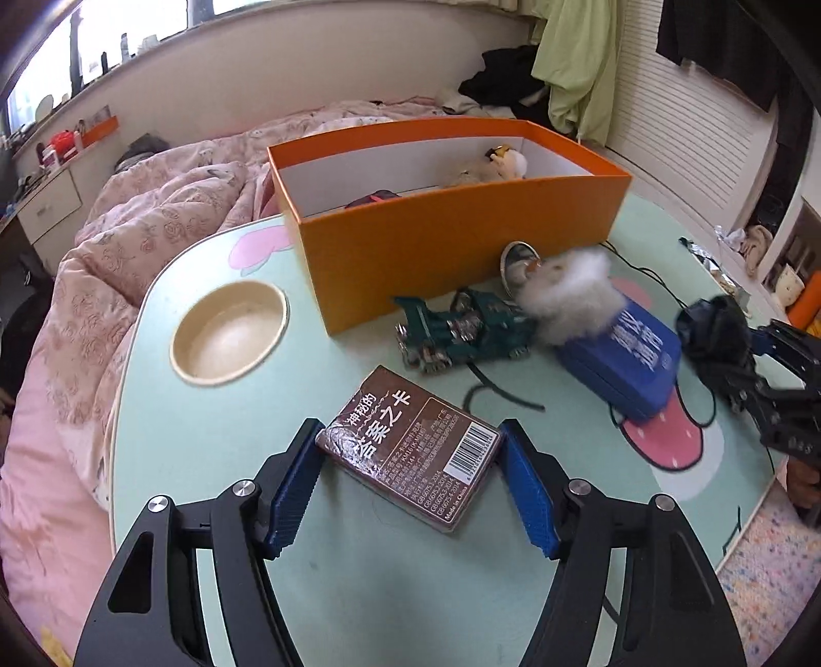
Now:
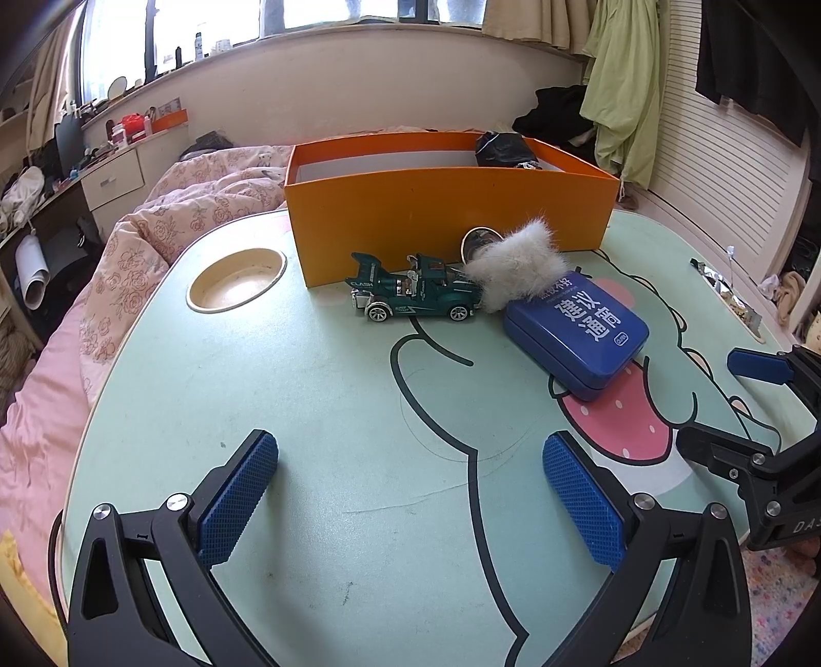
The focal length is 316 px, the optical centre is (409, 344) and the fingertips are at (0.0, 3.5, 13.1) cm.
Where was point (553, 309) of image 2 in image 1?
[610, 340]
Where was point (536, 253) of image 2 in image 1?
[604, 292]
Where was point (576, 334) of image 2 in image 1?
[634, 366]
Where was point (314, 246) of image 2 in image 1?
[336, 288]
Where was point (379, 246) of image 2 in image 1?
[412, 278]
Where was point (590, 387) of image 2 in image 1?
[647, 414]
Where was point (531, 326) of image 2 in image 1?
[597, 363]
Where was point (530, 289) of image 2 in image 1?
[596, 327]
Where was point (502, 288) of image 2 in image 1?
[569, 328]
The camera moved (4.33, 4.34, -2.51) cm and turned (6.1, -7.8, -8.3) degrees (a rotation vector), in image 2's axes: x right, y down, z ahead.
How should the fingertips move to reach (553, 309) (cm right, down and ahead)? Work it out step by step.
In image 1: (610, 340)
Lens distortion: too large to triangulate
Depth by eye: about 14.0 cm
Right of the camera: about 6.9 cm
Down from the camera: about -1.7 cm
From the fingertips = (right, down, depth) - fingertips = (6.9, -1.7, 14.0) - (0.0, 3.5, 13.1) = (6.9, -5.2, 0.9) cm
Between the fingers? no
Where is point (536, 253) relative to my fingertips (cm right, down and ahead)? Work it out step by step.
In image 1: (604, 292)
Lens distortion: too large to triangulate
Depth by eye: about 12.9 cm
Right of the camera: about 5.7 cm
Down from the camera: about -4.0 cm
From the fingertips = (right, down, depth) - fingertips = (5.7, -4.0, 12.9) - (0.0, 3.5, 13.1) = (5.7, -7.5, -0.2) cm
Between the fingers? no
